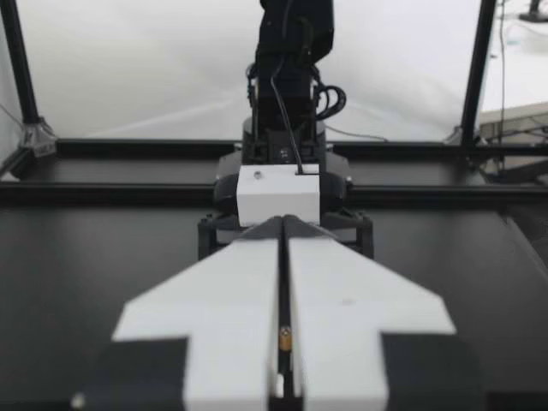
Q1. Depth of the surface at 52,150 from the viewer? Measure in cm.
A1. 91.0 cm

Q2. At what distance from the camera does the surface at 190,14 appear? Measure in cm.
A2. 85.7 cm

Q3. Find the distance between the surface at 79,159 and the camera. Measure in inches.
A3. 34.9 in

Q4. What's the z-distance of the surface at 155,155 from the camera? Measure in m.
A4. 0.899 m

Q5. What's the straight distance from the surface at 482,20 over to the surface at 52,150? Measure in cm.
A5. 72.3 cm

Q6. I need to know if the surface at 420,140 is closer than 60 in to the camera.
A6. yes

